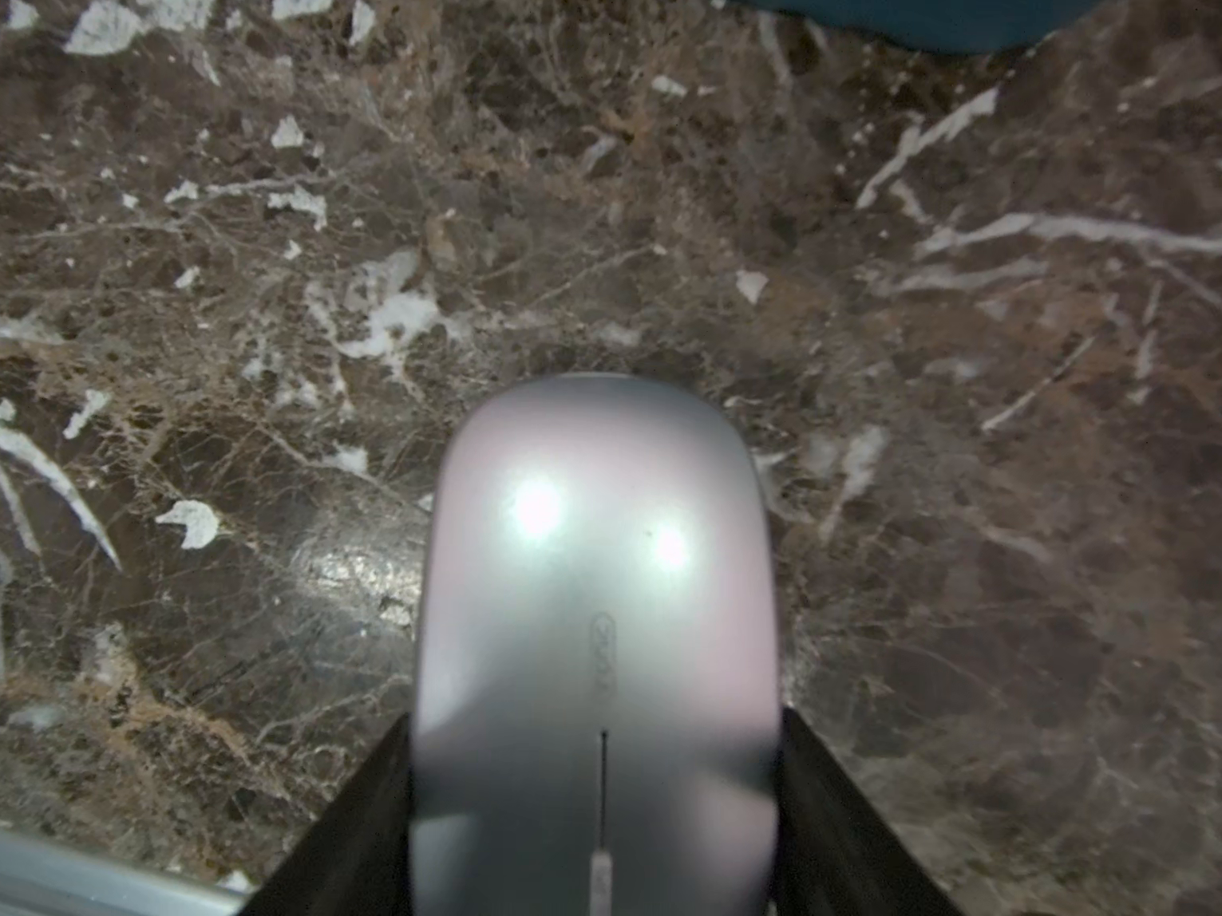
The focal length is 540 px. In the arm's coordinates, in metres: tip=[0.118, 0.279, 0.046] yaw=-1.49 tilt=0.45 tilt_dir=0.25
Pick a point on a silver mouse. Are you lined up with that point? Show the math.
Silver mouse: at (595, 718)
Going straight down, the gripper lands at: (590, 745)
Offset right in the image ~ 0.002 m
Offset up in the image ~ 0.012 m
Image right, in the arm's axes = (cos(yaw), sin(yaw)) = (cos(-1.49), sin(-1.49)) = (0.081, -0.997)
Image up, in the arm's axes = (-sin(yaw), cos(yaw)) = (0.997, 0.081)
Move = offset right * image right + offset up * image up = 0.002 * (0.081, -0.997) + 0.012 * (0.997, 0.081) = (0.012, -0.001) m
Goal = tip + move = (0.118, 0.279) + (0.012, -0.001) = (0.130, 0.278) m
Length of the move = sqrt(0.012**2 + (-0.001)**2) = 0.012 m
Lined up (within 0.02 m)? 0.012 < 0.02, so yes
